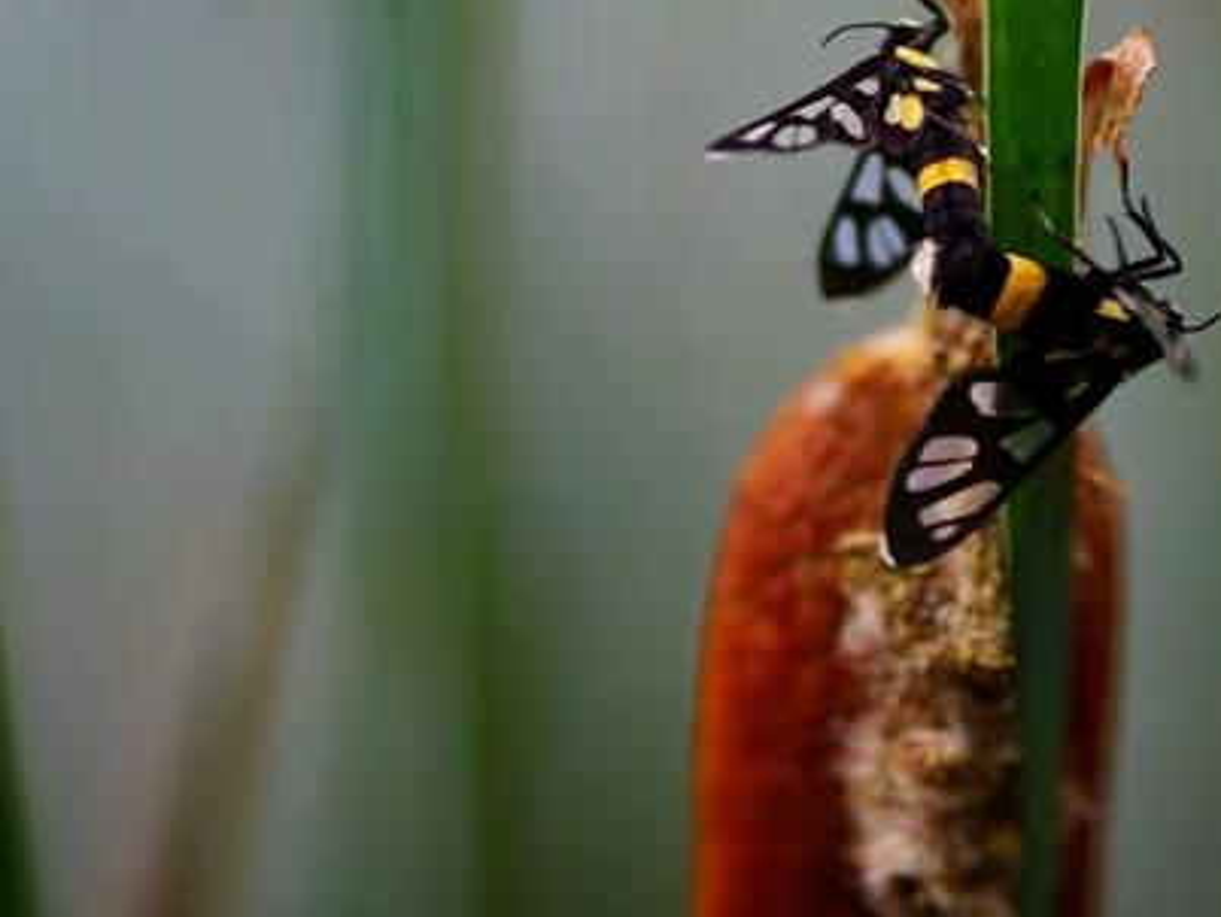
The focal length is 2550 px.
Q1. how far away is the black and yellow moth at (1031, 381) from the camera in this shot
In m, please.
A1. Roughly 0.132 m.

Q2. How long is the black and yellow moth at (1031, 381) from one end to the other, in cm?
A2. Roughly 2.2 cm.

